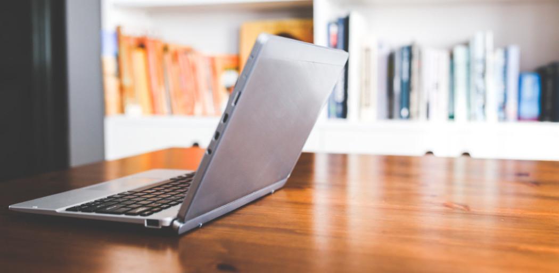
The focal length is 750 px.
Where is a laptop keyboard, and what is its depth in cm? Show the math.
Pixel: (141, 199)
Edges: (67, 210), (188, 189)
Size in pixels = √((188 - 67)² + (210 - 189)²) = 123 px
Real size ≈ 14.1 cm
Depth = focal length × real size / size in pixels = 750 × 14.1 / 123 = 86.0 cm
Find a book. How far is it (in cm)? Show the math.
Pixel: (355, 61)
Edges: (355, 11), (356, 120)
Size in pixels = √((356 - 355)² + (120 - 11)²) = 109 px
Real size ≈ 25.1 cm
Depth = focal length × real size / size in pixels = 750 × 25.1 / 109 = 172.7 cm
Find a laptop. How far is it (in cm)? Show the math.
Pixel: (230, 151)
Edges: (12, 209), (345, 64)
Size in pixels = √((345 - 12)² + (209 - 64)²) = 363 px
Real size ≈ 41.2 cm
Depth = focal length × real size / size in pixels = 750 × 41.2 / 363 = 85.1 cm
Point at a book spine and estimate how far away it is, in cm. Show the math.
Pixel: (346, 75)
Edges: (344, 17), (344, 118)
Size in pixels = 118 - 17 = 101 px
Real size ≈ 23.3 cm
Depth = focal length × real size / size in pixels = 750 × 23.3 / 101 = 173.0 cm
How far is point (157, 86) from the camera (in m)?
1.892
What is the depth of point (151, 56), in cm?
188.1
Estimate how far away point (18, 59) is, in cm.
183.9
